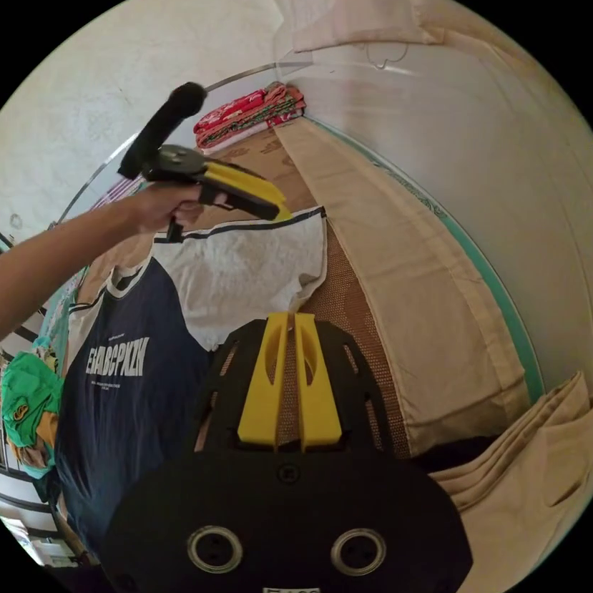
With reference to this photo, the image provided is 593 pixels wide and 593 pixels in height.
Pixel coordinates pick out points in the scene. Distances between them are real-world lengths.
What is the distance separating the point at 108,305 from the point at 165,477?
0.59 metres

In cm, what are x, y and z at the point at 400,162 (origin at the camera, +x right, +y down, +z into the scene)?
(21.5, -28.0, 34.1)

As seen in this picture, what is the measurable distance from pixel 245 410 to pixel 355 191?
1.328 ft

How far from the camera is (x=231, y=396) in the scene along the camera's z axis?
67 millimetres

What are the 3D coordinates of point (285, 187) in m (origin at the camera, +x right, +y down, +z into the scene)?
(-0.024, -0.248, 0.428)

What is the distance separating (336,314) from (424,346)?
0.11 meters

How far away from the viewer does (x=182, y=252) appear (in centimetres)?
37.7

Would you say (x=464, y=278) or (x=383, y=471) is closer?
(x=383, y=471)

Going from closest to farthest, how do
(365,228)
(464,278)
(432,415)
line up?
(432,415), (464,278), (365,228)

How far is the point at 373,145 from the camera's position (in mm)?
411

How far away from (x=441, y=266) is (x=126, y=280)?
704 mm

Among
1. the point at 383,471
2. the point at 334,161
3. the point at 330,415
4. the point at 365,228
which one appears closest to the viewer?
the point at 383,471

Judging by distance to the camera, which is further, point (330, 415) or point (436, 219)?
point (436, 219)

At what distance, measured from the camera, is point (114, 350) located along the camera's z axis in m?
0.32

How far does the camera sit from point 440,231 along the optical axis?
263 millimetres

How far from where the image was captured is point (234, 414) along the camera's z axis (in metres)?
0.06

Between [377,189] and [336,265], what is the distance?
20.1 cm

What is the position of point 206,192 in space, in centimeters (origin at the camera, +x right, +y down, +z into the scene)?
(-9.4, -11.3, 19.0)

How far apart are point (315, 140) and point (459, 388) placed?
2.406 feet

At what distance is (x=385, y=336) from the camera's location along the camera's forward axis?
8.34 inches

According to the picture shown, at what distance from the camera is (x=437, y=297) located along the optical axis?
21.6cm

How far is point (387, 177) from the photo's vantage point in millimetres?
359

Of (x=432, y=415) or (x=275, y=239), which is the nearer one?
(x=432, y=415)
